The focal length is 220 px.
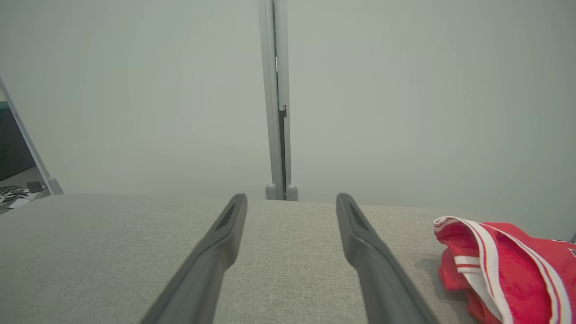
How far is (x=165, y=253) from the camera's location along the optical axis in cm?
30.5

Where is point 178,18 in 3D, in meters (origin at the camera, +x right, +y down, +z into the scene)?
(-0.290, -0.436, 0.592)

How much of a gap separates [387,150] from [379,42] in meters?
0.289

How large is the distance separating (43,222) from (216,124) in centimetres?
46.8

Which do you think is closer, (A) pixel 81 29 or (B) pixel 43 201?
(B) pixel 43 201

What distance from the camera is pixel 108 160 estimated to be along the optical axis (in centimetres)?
84.1

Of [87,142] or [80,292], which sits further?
[87,142]

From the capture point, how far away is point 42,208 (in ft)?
1.496

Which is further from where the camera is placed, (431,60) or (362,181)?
(362,181)

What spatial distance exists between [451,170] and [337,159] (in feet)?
1.125

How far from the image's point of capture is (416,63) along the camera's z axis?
1.806 ft

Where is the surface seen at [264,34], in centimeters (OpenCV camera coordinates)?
(-5.6, -38.2, 58.1)

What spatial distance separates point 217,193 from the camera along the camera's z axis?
32.58 inches

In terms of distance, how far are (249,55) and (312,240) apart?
534 mm

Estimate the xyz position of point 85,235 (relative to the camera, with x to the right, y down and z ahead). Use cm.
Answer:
(-32.6, 9.2, 35.4)

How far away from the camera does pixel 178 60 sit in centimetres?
64.0

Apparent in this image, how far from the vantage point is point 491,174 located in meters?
0.640

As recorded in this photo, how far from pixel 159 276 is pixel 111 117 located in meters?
0.735

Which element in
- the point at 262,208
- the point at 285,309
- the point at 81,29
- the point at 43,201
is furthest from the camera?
the point at 81,29

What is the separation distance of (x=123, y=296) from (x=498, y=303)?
370 mm

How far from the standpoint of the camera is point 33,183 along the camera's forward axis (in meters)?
1.293

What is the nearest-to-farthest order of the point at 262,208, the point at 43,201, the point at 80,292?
the point at 80,292, the point at 262,208, the point at 43,201

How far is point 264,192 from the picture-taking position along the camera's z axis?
0.803 m
